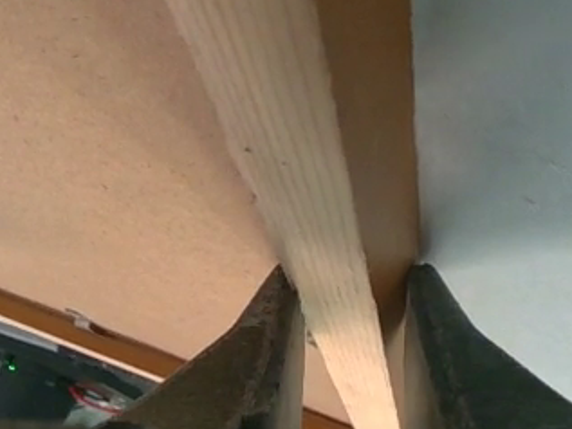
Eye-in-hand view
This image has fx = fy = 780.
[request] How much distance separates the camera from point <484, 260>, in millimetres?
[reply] 135 millimetres
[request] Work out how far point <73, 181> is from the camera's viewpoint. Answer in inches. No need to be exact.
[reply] 7 inches
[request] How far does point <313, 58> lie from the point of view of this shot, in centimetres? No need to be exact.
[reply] 8 centimetres
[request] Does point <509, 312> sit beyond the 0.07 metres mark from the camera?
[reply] yes
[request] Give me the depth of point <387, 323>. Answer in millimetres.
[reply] 140 millimetres
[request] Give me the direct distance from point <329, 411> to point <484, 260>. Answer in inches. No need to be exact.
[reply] 6 inches
